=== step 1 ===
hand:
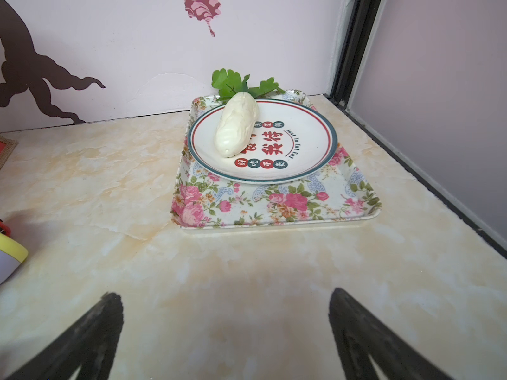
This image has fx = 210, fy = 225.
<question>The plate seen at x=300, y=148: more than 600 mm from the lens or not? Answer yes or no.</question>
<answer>No.</answer>
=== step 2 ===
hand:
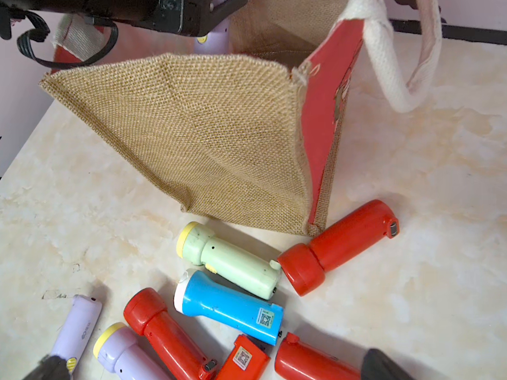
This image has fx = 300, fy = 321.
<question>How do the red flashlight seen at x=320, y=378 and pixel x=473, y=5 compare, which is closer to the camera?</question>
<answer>The red flashlight seen at x=320, y=378.</answer>
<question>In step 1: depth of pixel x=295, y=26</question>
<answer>About 429 mm.</answer>
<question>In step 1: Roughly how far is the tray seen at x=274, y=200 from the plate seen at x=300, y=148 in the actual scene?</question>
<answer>About 93 mm.</answer>
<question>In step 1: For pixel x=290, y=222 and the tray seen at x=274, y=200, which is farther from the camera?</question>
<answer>The tray seen at x=274, y=200.</answer>
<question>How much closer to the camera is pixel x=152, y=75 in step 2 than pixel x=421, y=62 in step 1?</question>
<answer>161 mm.</answer>
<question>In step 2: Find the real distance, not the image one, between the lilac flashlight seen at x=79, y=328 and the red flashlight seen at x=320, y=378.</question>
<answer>About 289 mm.</answer>
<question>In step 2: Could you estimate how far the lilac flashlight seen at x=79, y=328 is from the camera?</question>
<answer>About 348 mm.</answer>
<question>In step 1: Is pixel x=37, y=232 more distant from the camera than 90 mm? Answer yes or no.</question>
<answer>Yes.</answer>
